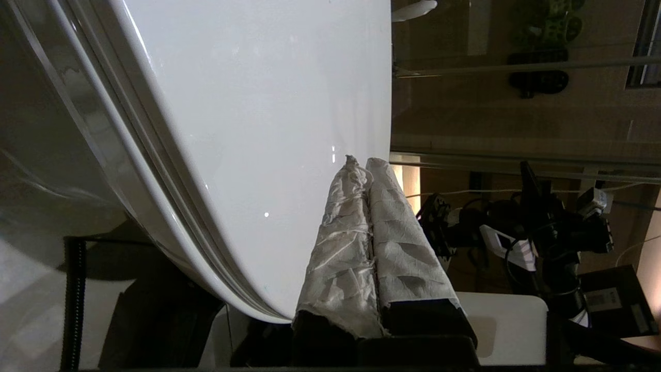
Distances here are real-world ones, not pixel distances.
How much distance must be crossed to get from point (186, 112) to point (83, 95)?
5.6cm

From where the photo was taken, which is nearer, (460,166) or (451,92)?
(460,166)

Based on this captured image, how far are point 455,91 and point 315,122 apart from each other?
1.478m

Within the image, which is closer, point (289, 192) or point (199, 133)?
point (199, 133)

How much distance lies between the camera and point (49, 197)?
536mm

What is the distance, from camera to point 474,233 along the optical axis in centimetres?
68.2

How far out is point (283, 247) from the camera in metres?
0.329

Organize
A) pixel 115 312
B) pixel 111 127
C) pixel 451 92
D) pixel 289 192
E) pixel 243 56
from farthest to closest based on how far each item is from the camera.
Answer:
pixel 451 92
pixel 115 312
pixel 289 192
pixel 243 56
pixel 111 127

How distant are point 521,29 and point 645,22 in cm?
38.9

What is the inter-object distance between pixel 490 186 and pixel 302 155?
3.718ft

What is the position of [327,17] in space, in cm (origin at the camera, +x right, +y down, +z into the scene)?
(-0.5, -18.1, 35.5)

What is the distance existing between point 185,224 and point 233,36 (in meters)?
0.144

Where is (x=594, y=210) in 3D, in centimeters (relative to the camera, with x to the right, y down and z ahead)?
(43.0, 3.5, 54.7)

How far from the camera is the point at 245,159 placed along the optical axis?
269 mm

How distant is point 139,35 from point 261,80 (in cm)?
10.9

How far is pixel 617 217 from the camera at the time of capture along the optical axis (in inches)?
53.98

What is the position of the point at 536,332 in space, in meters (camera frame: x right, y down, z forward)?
(0.235, 0.165, 0.384)

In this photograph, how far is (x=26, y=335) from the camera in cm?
51.8

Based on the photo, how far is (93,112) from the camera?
0.202 meters

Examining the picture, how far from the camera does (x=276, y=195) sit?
313 millimetres

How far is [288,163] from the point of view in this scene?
326mm

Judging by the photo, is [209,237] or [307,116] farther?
[307,116]

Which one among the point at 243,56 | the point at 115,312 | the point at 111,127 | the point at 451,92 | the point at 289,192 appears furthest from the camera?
the point at 451,92
